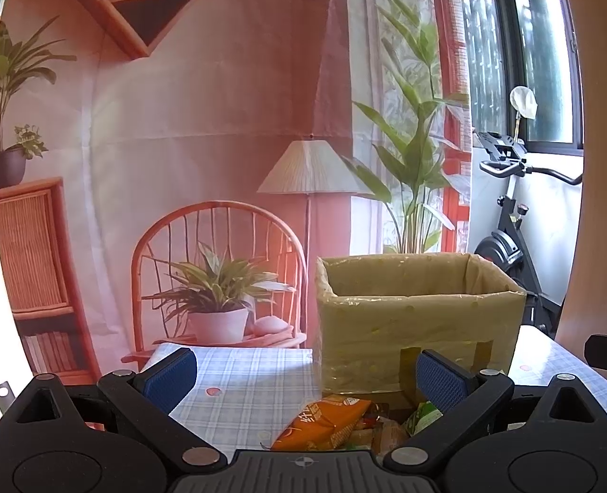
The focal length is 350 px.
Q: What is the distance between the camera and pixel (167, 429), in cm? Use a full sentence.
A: Pixel (167, 429) sits 6.6 centimetres from the camera.
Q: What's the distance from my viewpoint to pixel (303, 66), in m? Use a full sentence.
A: Pixel (303, 66) has a depth from the camera of 0.711 metres.
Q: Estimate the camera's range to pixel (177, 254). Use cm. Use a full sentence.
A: From where the picture was taken, pixel (177, 254) is about 72.2 centimetres away.
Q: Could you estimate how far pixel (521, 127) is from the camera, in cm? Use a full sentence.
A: The camera is separated from pixel (521, 127) by 176.7 centimetres.
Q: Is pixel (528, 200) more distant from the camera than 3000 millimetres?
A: Nope.
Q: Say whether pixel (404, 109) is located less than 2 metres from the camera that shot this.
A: Yep.
